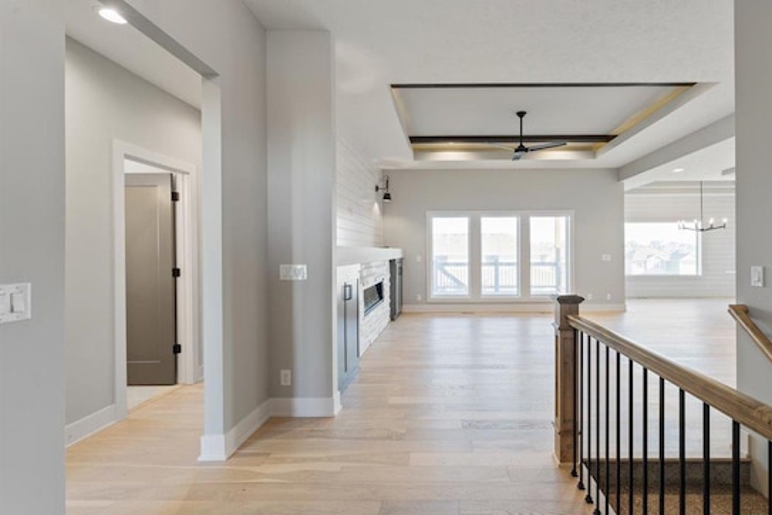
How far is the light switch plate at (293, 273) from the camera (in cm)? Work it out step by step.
Edge pixels: (279, 272), (307, 272)
Physical size ≈ 20.9 cm
Apparent size = 307 - 279 = 28 px
Focal length ≈ 450 px
Depth = focal length * physical size / apparent size = 450 * 20.9 / 28 = 335.9 cm
